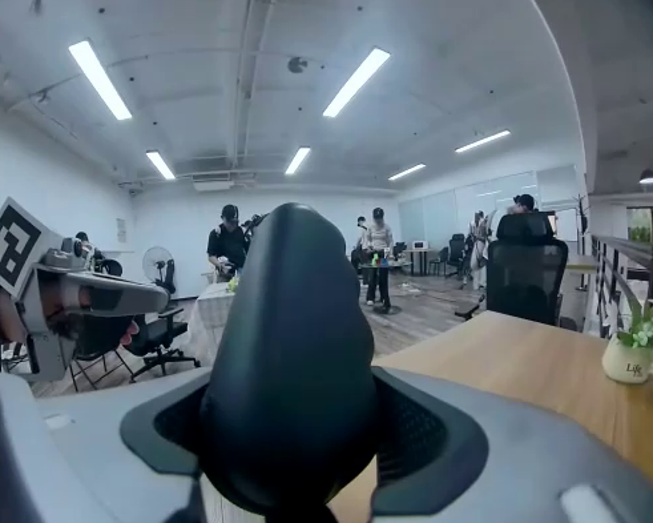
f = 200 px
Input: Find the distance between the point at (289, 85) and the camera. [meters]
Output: 2.450 meters
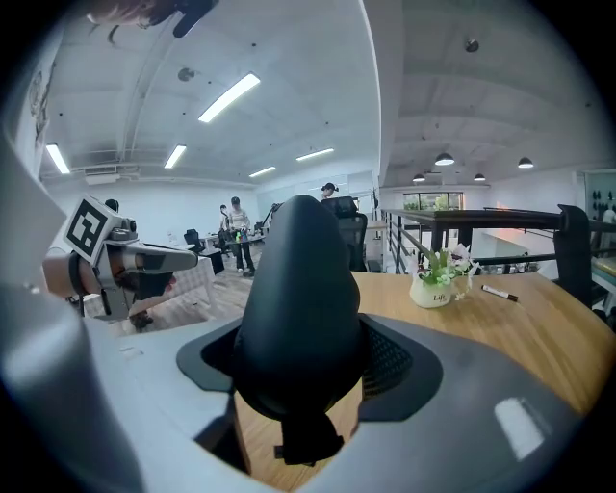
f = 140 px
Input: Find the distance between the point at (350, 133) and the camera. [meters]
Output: 3.826 meters
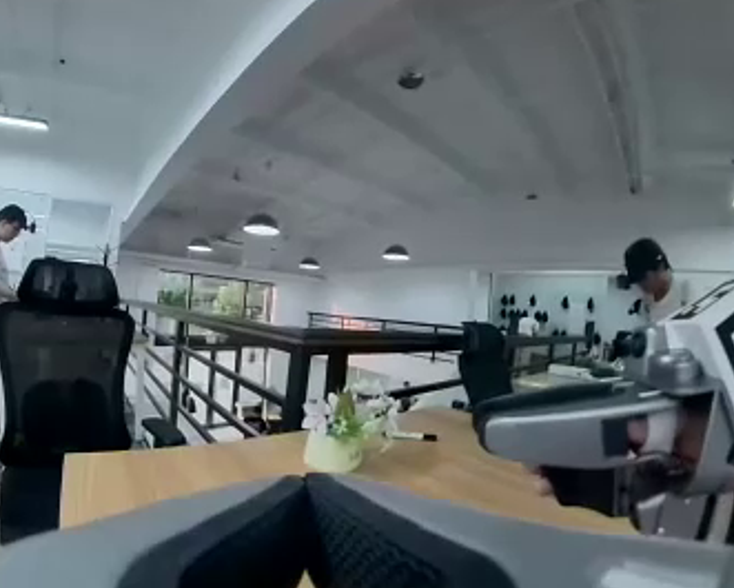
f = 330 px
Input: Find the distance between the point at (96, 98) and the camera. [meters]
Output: 3.029 meters
